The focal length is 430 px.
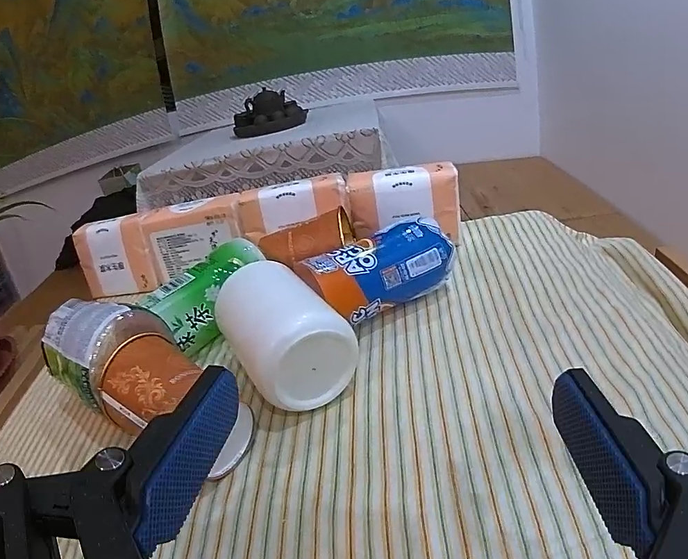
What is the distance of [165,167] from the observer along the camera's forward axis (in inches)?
45.22

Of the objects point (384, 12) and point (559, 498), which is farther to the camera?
point (384, 12)

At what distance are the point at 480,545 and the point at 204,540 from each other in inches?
5.72

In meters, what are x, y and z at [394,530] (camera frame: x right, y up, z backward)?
(0.022, -0.128, -0.190)

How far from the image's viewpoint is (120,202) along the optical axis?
4.581 ft

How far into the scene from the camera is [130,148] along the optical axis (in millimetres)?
1740

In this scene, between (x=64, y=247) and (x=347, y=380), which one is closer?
(x=347, y=380)

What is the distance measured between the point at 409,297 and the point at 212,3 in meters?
1.709

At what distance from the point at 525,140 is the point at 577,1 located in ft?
2.361

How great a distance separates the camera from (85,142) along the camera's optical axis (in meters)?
1.720

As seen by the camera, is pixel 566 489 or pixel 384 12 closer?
pixel 566 489

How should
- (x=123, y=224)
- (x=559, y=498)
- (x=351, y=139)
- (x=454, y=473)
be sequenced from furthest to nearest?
(x=351, y=139), (x=123, y=224), (x=454, y=473), (x=559, y=498)

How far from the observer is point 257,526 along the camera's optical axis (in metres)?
0.203

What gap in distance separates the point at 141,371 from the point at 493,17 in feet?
5.880

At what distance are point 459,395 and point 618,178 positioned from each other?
1192mm

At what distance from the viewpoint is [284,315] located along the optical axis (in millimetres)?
256

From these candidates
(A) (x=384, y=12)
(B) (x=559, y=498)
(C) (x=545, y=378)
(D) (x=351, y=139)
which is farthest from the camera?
(A) (x=384, y=12)

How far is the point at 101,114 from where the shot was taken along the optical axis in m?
1.660

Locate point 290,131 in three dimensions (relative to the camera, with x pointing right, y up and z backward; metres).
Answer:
(-0.166, 0.436, -1.217)

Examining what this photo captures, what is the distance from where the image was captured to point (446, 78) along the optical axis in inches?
62.30

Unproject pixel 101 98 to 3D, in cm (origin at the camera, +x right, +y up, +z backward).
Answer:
(-115.0, 80.0, -162.4)

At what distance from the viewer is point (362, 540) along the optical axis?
0.188 meters

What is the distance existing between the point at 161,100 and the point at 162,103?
0.70 inches
